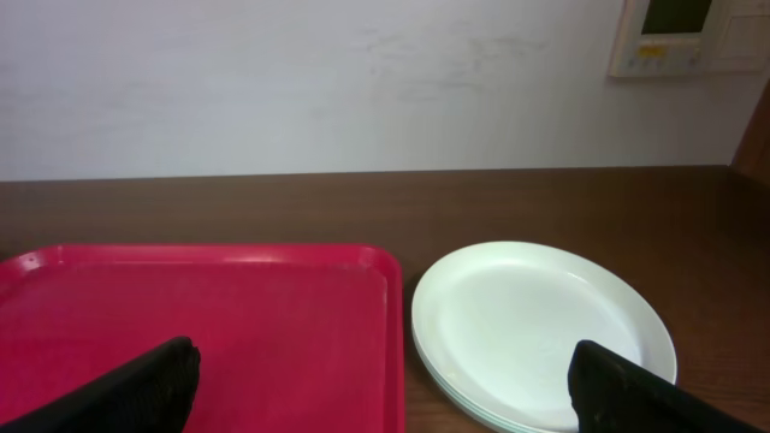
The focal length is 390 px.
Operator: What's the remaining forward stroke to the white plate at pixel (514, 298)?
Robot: The white plate at pixel (514, 298) is 216 mm ahead.
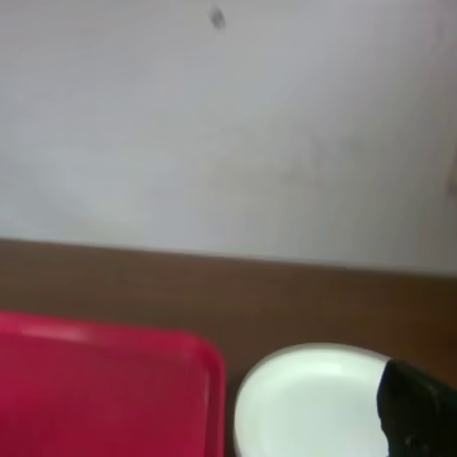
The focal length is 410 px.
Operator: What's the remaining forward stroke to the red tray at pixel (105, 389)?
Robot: The red tray at pixel (105, 389) is 204 mm ahead.
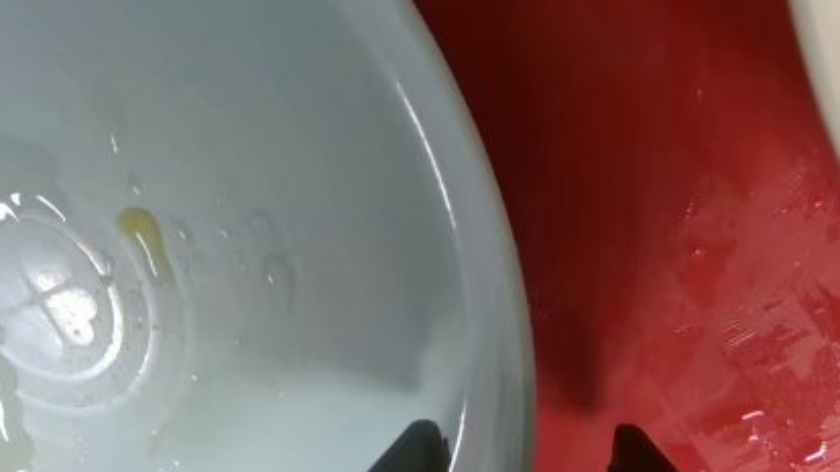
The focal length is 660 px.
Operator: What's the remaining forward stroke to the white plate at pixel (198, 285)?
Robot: The white plate at pixel (198, 285) is 26 mm ahead.
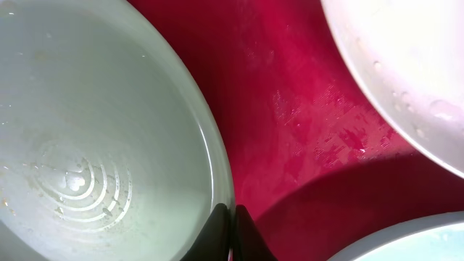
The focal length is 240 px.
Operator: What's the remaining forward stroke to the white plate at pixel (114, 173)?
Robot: The white plate at pixel (114, 173) is 24 mm ahead.
